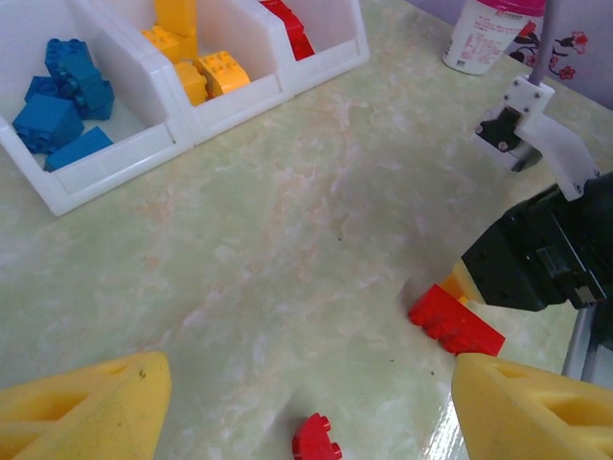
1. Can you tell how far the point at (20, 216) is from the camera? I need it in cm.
29.4
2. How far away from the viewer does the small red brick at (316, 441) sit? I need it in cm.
21.9
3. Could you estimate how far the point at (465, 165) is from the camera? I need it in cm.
41.2
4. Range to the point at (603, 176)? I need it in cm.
19.4
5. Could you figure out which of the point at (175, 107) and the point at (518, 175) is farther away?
point at (518, 175)
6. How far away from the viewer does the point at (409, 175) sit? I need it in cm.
38.9
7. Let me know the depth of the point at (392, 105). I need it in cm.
44.5
